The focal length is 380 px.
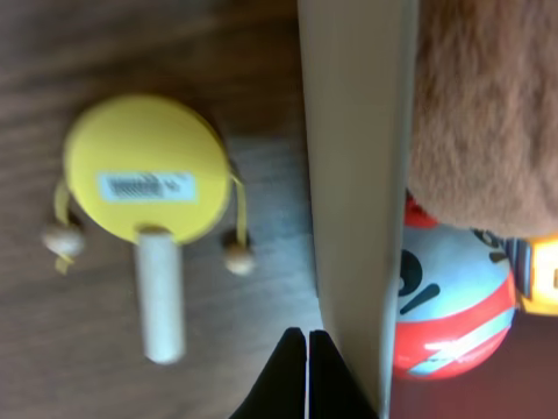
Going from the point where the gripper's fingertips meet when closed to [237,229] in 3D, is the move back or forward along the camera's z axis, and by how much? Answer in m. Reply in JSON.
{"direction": "forward", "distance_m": 0.052}

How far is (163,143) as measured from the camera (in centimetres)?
12.1

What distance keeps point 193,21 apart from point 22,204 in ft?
0.286

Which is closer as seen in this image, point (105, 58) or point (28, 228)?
point (105, 58)

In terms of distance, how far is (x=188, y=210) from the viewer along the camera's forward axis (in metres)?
0.131

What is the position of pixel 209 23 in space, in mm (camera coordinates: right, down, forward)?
(-20, -55, 113)

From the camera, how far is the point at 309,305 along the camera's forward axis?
0.550ft

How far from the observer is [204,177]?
0.413 feet

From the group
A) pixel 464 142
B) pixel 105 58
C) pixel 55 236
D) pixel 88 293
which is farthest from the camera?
pixel 88 293

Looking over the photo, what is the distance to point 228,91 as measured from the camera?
12.2cm

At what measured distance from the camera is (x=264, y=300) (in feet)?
0.541

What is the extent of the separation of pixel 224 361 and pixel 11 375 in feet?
0.311

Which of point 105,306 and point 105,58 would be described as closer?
point 105,58

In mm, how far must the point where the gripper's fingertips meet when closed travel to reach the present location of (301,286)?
67

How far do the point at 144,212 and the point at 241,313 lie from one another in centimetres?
6.5

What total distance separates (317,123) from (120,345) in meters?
0.134

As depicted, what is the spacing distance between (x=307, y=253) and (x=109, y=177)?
7.7 cm

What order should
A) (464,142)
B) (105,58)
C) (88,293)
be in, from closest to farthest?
(464,142) → (105,58) → (88,293)

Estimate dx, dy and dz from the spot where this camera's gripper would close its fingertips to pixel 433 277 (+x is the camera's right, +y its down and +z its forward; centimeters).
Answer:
(3.9, -1.4, 1.4)

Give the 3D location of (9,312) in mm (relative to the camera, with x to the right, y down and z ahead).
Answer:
(-109, 42, 161)

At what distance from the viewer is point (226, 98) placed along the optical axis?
4.85 inches

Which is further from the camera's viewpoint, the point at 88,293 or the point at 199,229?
the point at 88,293

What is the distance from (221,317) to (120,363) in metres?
0.054

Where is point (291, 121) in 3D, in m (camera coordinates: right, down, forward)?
(0.004, -0.030, 0.128)

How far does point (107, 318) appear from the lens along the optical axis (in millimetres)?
165

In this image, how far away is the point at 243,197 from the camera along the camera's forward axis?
140 millimetres

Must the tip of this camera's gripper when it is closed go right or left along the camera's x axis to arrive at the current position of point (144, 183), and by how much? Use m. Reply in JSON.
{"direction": "left", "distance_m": 0.050}
